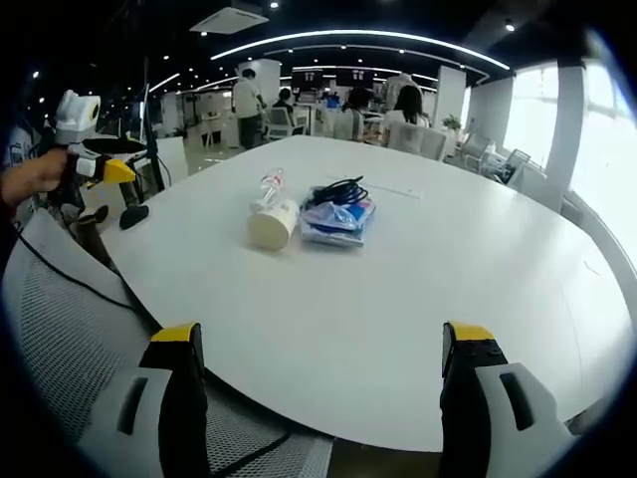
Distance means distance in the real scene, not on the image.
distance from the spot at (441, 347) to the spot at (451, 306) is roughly 7cm
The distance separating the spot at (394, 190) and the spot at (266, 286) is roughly 45cm.
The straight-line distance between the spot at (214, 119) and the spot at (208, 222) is 531cm.
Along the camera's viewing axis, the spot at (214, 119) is 418cm out.
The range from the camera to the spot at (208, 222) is 39cm.
